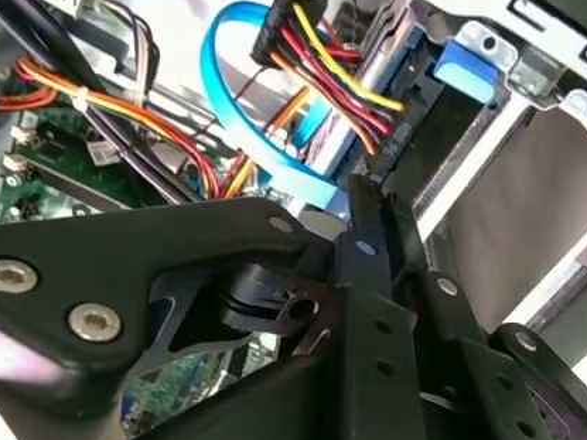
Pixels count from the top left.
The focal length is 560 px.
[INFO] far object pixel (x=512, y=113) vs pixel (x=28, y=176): Pixel (x=28, y=176).
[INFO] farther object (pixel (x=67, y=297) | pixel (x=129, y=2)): Pixel (x=129, y=2).
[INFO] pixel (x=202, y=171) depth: 27.0 cm.
